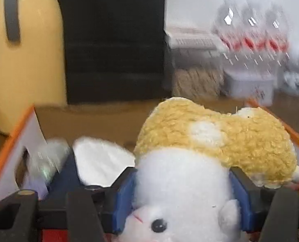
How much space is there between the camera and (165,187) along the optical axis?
12.0cm

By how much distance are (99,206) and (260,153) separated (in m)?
0.082

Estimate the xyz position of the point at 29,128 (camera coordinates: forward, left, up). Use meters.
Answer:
(0.382, 0.158, -0.011)

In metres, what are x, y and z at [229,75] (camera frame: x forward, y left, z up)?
(0.632, -0.170, 0.098)

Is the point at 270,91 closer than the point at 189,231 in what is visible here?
No

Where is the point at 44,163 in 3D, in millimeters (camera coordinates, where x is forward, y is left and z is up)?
(314, 113, -46)

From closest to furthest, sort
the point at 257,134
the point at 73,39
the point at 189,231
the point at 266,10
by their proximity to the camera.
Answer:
the point at 189,231 < the point at 257,134 < the point at 73,39 < the point at 266,10

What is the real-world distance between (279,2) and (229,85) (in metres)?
0.279

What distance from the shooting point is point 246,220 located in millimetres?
101

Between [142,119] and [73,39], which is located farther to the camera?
[73,39]

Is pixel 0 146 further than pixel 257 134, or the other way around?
pixel 0 146

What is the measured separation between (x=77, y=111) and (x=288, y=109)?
44.8cm

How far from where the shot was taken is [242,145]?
140mm

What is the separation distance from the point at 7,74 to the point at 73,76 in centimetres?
17.7

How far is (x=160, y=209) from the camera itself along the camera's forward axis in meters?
0.113

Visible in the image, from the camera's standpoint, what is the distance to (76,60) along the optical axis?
588mm

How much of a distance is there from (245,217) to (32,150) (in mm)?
326

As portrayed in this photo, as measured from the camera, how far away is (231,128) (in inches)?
5.59

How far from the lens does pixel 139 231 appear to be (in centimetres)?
10.9

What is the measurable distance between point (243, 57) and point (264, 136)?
579 millimetres

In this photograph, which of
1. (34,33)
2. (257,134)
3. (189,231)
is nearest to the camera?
(189,231)

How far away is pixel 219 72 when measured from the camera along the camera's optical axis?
61.2 cm

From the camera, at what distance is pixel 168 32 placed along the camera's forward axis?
0.580 m
